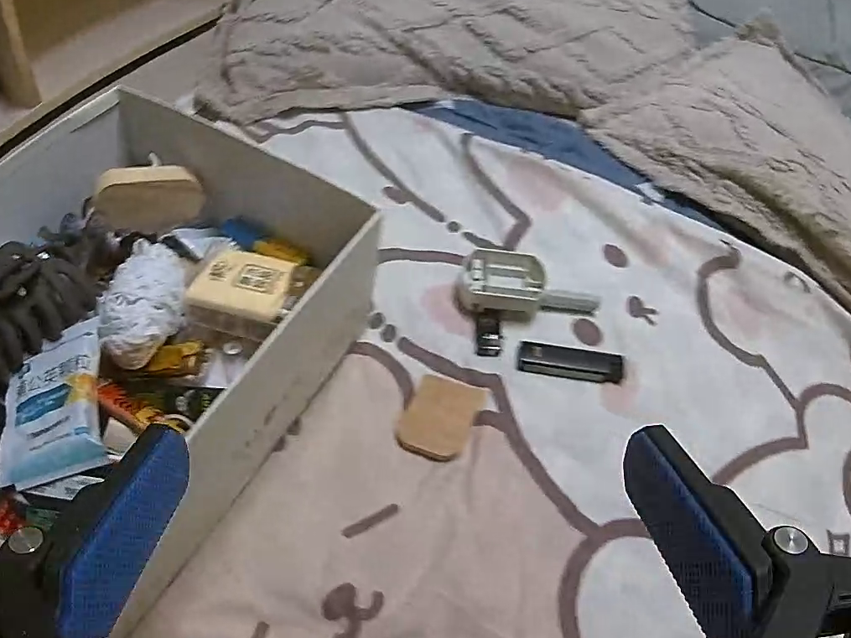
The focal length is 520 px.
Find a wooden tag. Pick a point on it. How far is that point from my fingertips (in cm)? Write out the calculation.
Where the fingertips would meet: at (412, 424), depth ≈ 12.9 cm
Wooden tag: at (443, 417), depth ≈ 32.0 cm
Ahead = object depth - fingertip depth = 32.0 - 12.9 = 19.1 cm
Right of the fingertips ≈ 2.1 cm
Down from the fingertips ≈ 5.0 cm
Distance = sqrt(ahead^2 + right^2 + down^2) = sqrt(19.1^2 + 2.1^2 + 5.0^2) = 19.9 cm
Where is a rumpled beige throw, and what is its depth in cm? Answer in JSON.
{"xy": [824, 174], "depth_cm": 40.7}
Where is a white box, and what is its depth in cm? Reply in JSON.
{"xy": [271, 367], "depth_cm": 24.4}
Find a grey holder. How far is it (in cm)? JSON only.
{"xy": [505, 283], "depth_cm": 37.3}
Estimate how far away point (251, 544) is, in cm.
26.3
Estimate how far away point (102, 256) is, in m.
0.322
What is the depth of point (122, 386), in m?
0.254
